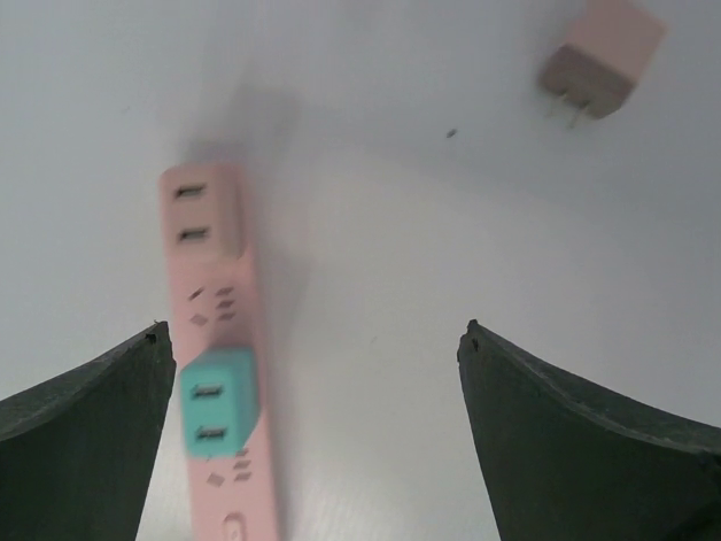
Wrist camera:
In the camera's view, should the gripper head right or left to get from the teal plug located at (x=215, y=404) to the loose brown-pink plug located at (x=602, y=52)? right
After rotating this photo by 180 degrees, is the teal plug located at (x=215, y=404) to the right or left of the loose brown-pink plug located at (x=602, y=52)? right
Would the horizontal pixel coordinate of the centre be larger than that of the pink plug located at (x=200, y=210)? yes
